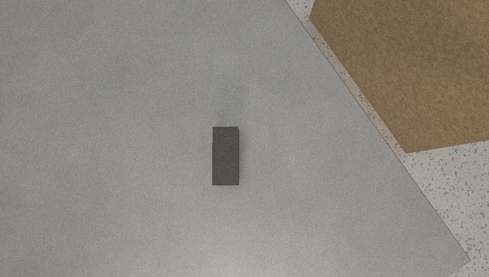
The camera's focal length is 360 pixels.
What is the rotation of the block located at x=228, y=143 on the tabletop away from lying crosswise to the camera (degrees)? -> about 90 degrees
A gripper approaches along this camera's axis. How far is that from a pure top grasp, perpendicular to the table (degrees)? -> about 7 degrees
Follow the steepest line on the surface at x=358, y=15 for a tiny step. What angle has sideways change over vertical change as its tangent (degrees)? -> about 0 degrees
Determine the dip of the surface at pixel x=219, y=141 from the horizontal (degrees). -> about 0 degrees
